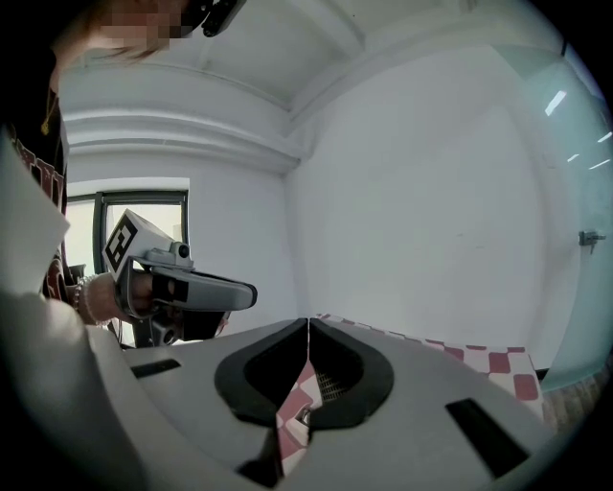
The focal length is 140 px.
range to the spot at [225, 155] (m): 1.12
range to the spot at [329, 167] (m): 1.23
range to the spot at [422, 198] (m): 0.74
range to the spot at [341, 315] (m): 1.28
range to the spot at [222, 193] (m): 1.21
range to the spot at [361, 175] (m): 1.02
